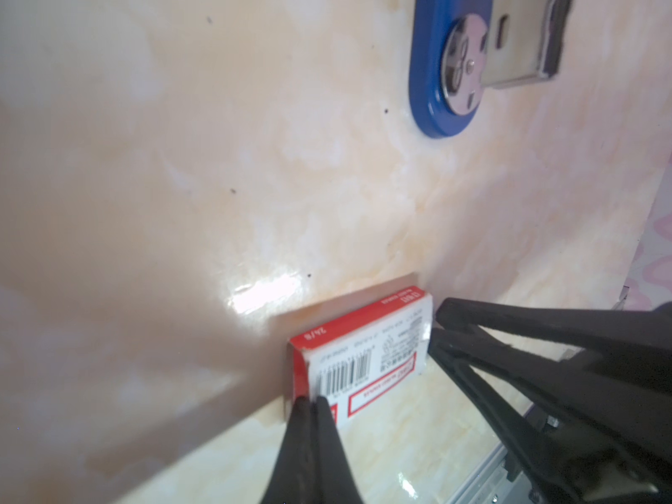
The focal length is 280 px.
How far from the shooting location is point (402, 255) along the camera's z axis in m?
0.125

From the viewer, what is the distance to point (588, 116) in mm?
213

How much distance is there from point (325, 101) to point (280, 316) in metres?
0.064

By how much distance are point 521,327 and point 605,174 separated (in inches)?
9.13

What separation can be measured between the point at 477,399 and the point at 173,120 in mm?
153

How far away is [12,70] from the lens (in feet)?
0.143

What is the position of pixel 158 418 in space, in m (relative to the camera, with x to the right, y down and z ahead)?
(-0.050, 0.044, 0.075)

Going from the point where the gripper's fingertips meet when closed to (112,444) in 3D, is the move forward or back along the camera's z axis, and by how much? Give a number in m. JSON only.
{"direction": "back", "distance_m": 0.024}

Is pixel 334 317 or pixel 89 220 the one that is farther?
pixel 334 317

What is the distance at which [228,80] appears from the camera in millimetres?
65

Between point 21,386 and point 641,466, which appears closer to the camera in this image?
point 21,386

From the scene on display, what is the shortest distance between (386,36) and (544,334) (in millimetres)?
127

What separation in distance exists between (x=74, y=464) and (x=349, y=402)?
3.21 inches

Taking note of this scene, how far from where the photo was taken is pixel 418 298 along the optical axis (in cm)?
12.2

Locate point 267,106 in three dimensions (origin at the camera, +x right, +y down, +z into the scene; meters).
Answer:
(-0.018, -0.036, 0.073)

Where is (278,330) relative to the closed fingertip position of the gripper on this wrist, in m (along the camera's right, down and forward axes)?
(-0.010, -0.026, 0.000)

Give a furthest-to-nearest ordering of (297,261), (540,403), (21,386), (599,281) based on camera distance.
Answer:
(599,281) > (540,403) > (297,261) > (21,386)

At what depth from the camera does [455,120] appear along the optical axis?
11.0 centimetres

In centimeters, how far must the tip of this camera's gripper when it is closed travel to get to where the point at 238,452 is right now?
2.9

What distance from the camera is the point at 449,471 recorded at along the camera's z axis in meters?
0.238

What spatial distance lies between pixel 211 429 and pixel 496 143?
0.554 ft

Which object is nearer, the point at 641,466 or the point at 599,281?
the point at 641,466

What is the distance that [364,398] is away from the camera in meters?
0.112

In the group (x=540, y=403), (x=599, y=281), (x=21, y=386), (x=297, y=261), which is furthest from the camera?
(x=599, y=281)

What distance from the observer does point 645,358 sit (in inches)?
4.68

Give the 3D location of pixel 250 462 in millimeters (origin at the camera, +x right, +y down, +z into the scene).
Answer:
(-32, 72, 101)

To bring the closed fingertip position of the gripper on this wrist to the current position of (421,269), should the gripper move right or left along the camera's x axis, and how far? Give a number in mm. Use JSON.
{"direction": "right", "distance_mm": 49}
